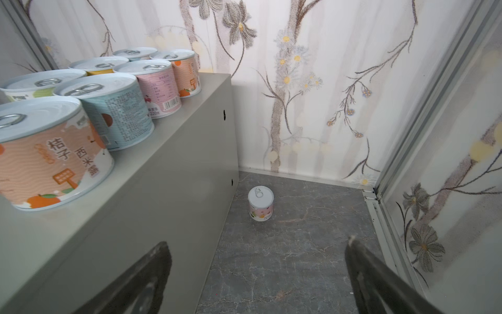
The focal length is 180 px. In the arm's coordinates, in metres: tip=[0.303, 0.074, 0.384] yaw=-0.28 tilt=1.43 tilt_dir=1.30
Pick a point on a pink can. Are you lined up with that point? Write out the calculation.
Pink can: pixel (260, 203)
Going straight down, the gripper lands: below the image
Gap right in the image ≈ 0.010 m
Gap up in the image ≈ 0.285 m
Image right, in the arm's axes = (cos(yaw), sin(yaw)) = (cos(-0.28), sin(-0.28)) = (0.961, -0.276)
Image up, in the arm's axes = (-sin(yaw), cos(yaw)) = (0.276, 0.961)
Move = gap right × image right + gap up × image up = 0.010 × (0.961, -0.276) + 0.285 × (0.276, 0.961) = (0.088, 0.271) m
Target = tip + move = (0.303, 0.074) + (0.088, 0.271) = (0.391, 0.345) m
Length of the move = √(0.088² + 0.271²) = 0.285 m
Lined up (within 0.02 m)? 0.285 ≥ 0.02, so no
